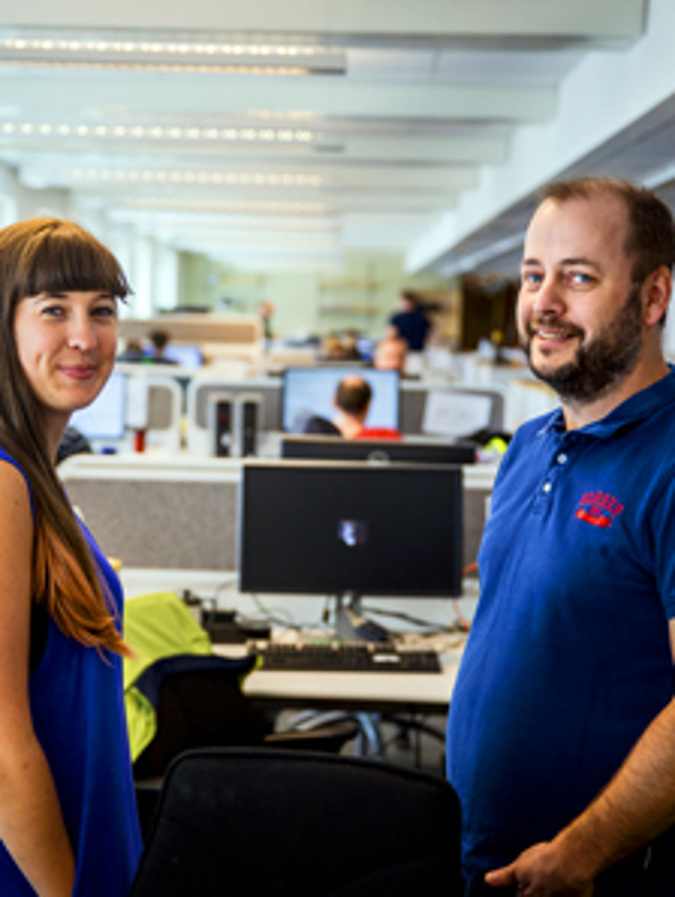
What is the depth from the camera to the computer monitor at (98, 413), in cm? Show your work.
Edges: (115, 370), (115, 439)
Actual size parallel to the image plane ≈ 31.0 cm
Size in pixels = 439 − 370 = 69 px
Focal length ≈ 1120 px
Distance = focal length × actual size / size in pixels = 1120 × 31.0 / 69 = 503.2 cm
